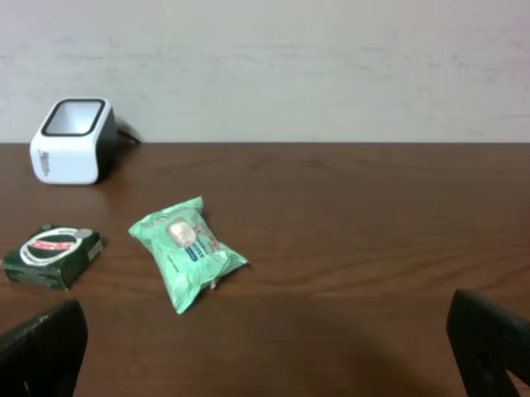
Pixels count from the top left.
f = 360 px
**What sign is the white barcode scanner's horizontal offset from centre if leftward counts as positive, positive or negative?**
positive

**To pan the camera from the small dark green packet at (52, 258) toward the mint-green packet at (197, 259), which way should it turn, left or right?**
right

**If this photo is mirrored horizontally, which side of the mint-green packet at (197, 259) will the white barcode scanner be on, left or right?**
right

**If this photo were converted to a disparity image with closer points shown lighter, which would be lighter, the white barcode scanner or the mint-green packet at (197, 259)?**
the mint-green packet

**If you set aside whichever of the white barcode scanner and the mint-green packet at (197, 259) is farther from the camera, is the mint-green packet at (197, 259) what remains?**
yes

